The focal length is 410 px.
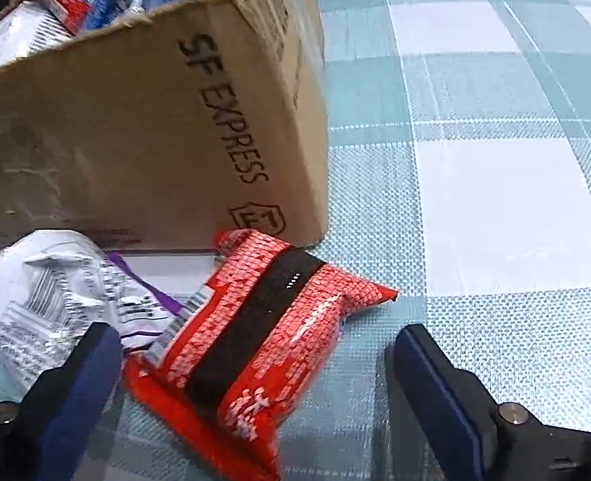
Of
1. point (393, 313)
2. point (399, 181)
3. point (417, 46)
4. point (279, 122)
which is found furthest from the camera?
point (417, 46)

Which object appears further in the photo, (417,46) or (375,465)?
(417,46)

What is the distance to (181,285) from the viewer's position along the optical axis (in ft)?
0.569

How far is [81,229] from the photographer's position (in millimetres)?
174

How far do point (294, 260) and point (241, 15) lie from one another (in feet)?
0.255

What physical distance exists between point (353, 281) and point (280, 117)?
5.7 cm

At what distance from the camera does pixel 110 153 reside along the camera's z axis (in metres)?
0.130

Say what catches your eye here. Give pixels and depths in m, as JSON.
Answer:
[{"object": "red snack packet", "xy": [260, 352], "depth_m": 0.120}, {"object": "checked tablecloth", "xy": [537, 176], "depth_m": 0.168}]

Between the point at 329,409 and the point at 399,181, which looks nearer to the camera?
the point at 329,409

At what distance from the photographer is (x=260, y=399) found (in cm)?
11.5

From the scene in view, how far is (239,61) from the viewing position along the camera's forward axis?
0.098 m

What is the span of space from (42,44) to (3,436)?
0.675 feet

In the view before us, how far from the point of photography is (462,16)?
0.258 meters

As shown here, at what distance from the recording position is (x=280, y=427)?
0.133 m

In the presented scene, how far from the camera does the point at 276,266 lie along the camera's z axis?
0.439 feet

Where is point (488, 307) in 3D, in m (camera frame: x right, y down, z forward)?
(0.073, 0.025, 0.141)

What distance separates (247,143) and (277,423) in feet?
0.287

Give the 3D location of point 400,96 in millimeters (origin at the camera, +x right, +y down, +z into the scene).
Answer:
(61, -81, 218)
